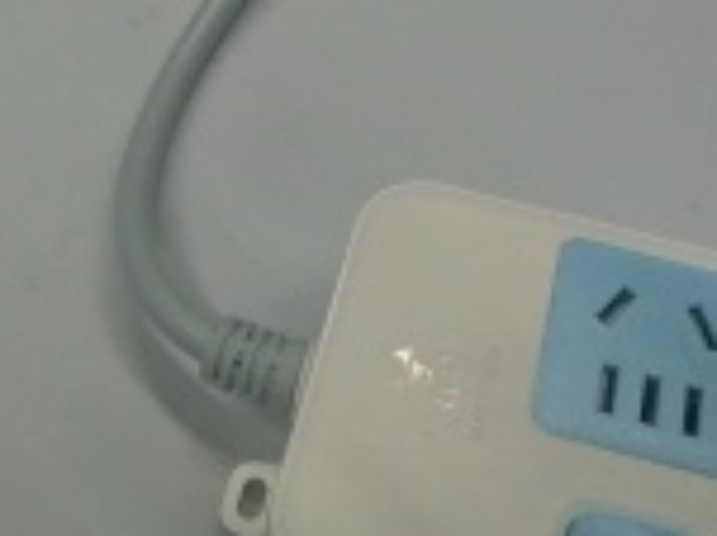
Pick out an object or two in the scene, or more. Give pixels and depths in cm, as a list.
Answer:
- power strip [700, 519]: 14.9 cm

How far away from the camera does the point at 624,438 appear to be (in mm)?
154

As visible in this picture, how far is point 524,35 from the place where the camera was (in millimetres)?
228

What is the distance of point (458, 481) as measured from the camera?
14.9 cm

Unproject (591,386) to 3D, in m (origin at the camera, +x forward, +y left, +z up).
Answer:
(0.157, -0.035, -0.018)

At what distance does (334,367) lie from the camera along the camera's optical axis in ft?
0.51

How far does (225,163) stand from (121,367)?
47 mm

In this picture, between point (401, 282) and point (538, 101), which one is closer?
point (401, 282)

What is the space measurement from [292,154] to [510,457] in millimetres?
85

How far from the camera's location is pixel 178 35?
222 millimetres

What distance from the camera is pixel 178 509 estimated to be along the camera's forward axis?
0.17m

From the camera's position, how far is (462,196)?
17.3cm

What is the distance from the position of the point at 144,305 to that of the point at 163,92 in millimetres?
53

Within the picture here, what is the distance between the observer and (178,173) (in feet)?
0.67

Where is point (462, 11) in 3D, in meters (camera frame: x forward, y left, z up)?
(0.230, -0.023, 0.057)

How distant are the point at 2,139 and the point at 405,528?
4.62 inches

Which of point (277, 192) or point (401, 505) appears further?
point (277, 192)

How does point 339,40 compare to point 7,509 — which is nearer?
point 7,509
